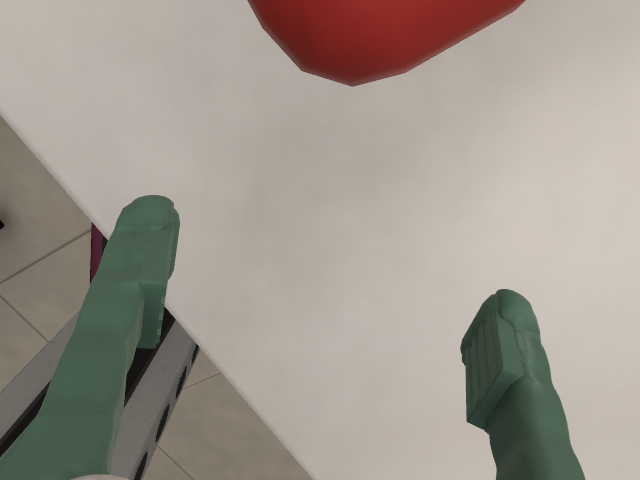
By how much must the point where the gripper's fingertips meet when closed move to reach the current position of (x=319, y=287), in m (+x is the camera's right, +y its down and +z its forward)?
(-0.004, 0.016, 0.112)

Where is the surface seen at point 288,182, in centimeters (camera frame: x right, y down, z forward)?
(-1.7, -3.1, 21.8)

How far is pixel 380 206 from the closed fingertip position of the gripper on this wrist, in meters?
0.098

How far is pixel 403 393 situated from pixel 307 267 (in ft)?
0.399

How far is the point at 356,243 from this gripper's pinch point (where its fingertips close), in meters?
0.100

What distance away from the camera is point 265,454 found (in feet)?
4.889

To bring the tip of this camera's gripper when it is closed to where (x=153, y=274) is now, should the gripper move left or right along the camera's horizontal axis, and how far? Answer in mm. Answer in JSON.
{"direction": "left", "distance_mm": 43}

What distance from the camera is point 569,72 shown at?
19.0cm

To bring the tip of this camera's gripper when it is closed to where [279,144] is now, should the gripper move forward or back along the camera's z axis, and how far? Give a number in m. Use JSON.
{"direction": "forward", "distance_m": 0.074}

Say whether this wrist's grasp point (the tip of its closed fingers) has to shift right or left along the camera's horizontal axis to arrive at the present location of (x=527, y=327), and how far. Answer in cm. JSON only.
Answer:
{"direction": "right", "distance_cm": 5.9}

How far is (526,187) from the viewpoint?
21.5cm

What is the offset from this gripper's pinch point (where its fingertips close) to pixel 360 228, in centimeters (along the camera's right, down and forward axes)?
(2.0, -2.0, 9.4)

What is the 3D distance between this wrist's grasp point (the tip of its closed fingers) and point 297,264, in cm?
10.7

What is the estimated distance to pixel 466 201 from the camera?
0.720 feet

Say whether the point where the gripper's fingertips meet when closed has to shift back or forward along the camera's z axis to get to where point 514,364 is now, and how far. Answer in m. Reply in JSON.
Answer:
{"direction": "back", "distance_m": 0.032}

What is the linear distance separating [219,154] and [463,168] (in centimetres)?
13.0

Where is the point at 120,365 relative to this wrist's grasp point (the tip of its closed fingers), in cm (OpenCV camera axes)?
(-4.0, 1.0, -6.2)

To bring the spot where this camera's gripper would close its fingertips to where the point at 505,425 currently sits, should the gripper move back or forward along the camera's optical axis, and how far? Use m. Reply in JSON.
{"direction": "back", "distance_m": 0.039}

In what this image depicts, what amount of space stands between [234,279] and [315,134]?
0.102m

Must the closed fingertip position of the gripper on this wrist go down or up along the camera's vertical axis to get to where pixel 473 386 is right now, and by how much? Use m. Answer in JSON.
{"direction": "down", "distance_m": 0.029}
